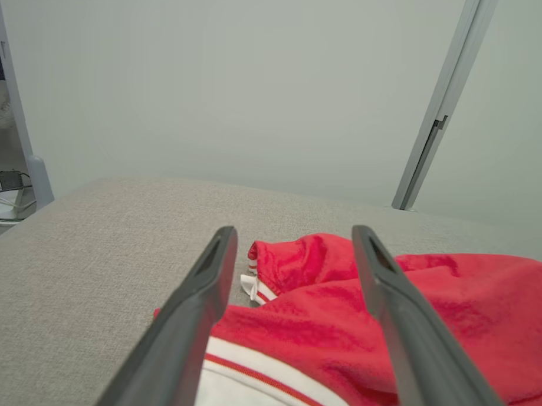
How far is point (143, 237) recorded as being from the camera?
0.334 meters

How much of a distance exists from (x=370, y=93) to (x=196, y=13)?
0.406 m

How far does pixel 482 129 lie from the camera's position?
671 millimetres

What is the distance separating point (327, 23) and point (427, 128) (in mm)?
343

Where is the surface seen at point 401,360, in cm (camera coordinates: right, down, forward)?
(2.9, 3.5, 6.3)

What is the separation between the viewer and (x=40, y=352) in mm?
212

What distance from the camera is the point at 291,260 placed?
260 mm

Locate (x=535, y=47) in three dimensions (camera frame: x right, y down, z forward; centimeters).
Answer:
(59.5, -35.3, 57.2)

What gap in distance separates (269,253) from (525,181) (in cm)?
84.4

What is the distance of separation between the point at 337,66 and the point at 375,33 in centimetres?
10.3

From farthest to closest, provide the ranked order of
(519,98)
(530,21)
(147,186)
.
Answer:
(519,98) → (530,21) → (147,186)

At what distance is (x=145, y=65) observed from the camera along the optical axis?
644 mm

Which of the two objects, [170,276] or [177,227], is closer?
[170,276]

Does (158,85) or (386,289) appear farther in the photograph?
(158,85)

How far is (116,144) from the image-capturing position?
73.8 centimetres

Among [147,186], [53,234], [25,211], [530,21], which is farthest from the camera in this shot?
[25,211]

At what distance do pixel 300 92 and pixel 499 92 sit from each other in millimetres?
476

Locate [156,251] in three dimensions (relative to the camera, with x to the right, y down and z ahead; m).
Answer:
(-0.116, 0.050, 0.312)

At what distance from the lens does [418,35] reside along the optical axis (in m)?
0.582

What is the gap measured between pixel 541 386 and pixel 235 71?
677 millimetres

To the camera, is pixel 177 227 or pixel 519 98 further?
pixel 519 98

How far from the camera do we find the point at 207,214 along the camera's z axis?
0.388 metres

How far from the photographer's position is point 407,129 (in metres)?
0.679
